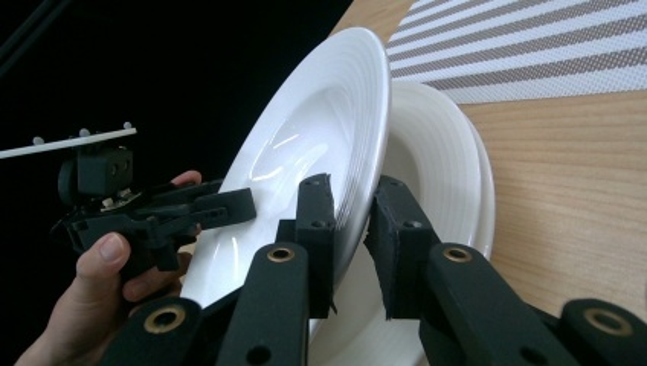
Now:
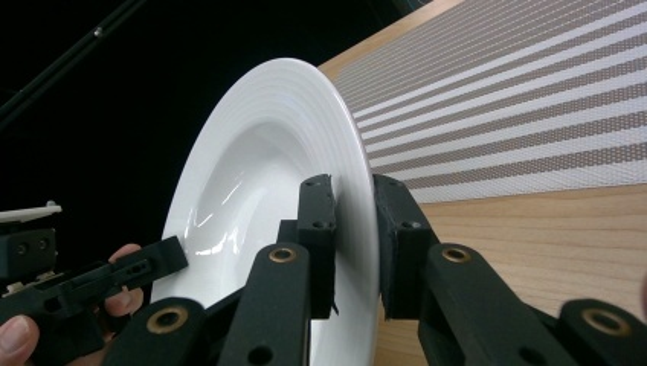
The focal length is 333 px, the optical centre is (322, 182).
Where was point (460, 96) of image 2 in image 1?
out of view
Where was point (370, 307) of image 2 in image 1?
moved
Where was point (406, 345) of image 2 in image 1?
out of view
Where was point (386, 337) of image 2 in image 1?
hidden
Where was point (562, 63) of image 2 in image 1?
out of view
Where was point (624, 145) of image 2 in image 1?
out of view
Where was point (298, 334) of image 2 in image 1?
on the gripper
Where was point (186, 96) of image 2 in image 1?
out of view
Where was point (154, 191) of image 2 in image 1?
[219, 88]
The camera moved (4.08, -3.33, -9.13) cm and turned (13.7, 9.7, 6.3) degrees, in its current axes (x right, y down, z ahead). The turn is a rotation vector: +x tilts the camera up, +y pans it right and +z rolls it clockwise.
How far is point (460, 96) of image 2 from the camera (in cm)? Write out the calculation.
Match in image 1: out of view, so can't triangulate
Estimated depth ≈ 29.6 cm
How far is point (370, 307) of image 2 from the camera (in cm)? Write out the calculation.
Match in image 1: it moved, so can't triangulate
Estimated depth ≈ 8.2 cm
